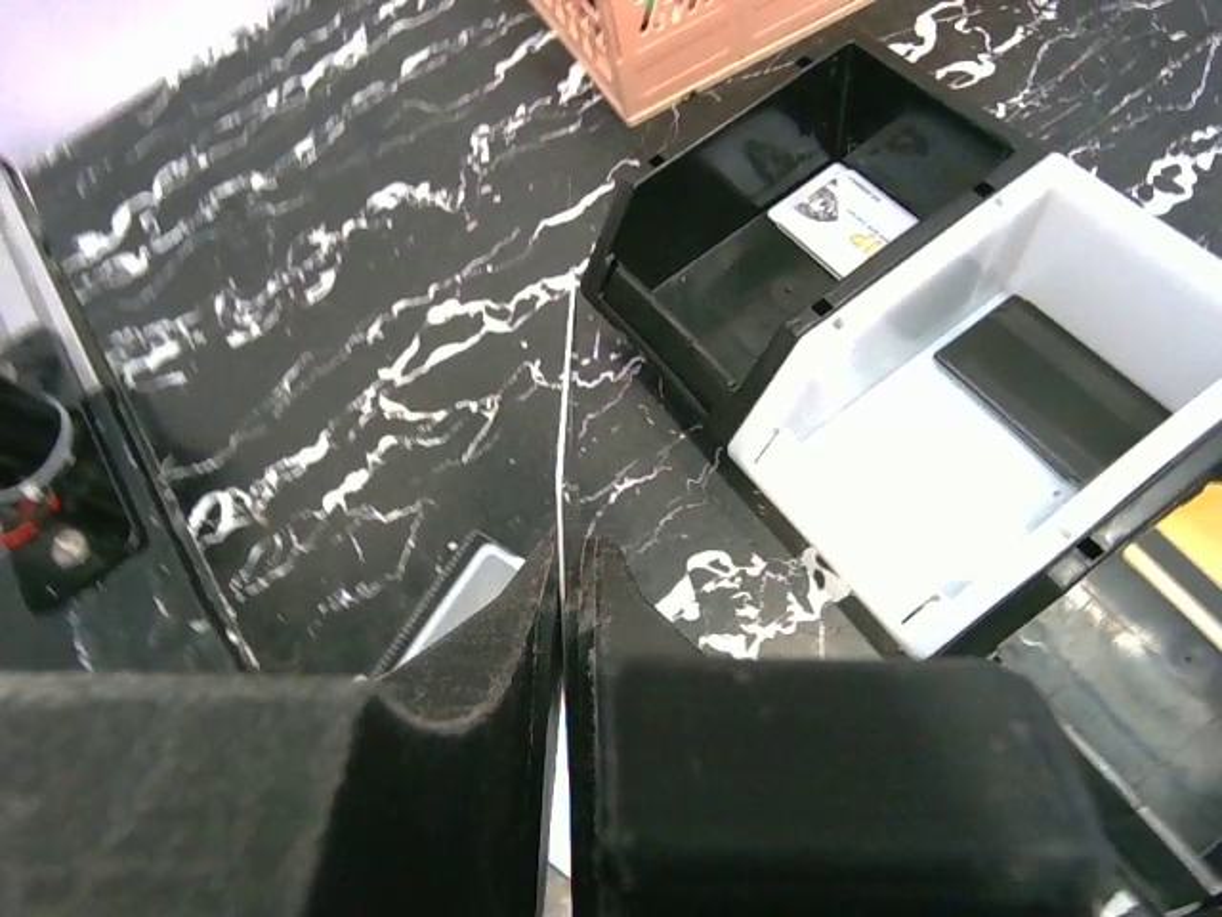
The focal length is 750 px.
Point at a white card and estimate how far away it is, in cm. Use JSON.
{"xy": [837, 214], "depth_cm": 40.7}
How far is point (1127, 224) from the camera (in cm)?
29.5
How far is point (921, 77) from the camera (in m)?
0.348
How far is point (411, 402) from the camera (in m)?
0.416
